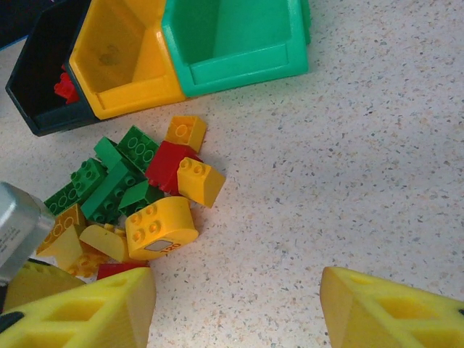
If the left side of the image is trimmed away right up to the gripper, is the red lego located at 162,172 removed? yes
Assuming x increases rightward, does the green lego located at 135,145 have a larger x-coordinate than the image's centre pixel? no
